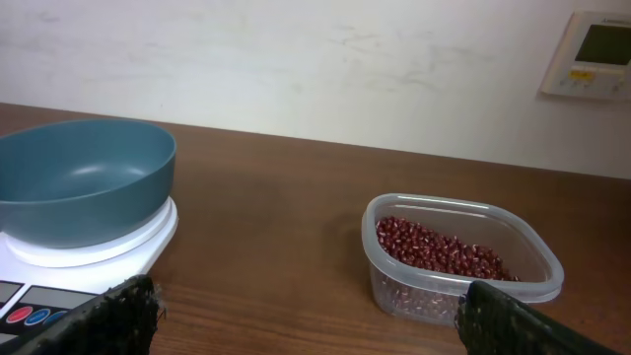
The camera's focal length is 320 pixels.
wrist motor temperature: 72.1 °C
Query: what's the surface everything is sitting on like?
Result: a brown, wood-look tabletop
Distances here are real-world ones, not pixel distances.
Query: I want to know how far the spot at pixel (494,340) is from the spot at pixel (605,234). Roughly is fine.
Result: 51 centimetres
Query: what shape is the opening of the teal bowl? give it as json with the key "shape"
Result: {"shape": "round"}
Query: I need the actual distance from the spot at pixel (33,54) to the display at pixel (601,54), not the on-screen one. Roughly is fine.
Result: 100 centimetres
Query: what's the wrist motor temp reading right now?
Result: 72.1 °C
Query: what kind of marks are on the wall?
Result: faint smudges and scuffs
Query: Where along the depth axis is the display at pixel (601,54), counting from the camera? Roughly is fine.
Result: 50 centimetres
